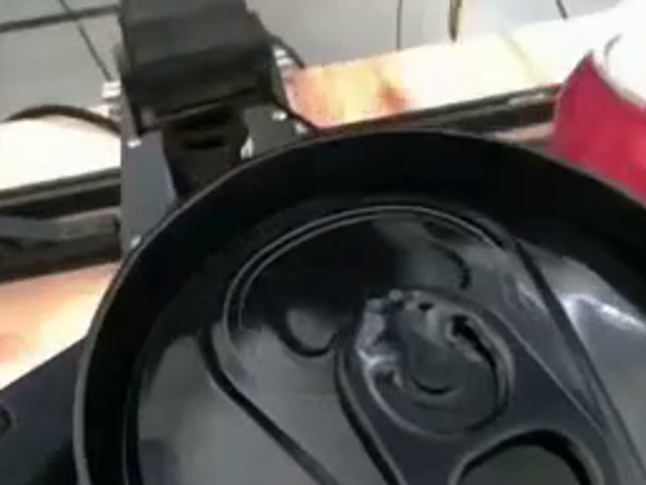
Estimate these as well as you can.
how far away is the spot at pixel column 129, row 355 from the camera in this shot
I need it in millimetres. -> approximately 76 mm
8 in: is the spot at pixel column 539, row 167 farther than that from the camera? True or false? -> false
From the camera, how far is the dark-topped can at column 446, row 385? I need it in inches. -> approximately 2.8 in
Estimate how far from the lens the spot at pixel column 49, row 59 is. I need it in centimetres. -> approximately 240.7 cm
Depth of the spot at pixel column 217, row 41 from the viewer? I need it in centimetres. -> approximately 45.4 cm
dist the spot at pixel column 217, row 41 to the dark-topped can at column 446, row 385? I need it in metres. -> approximately 0.409 m
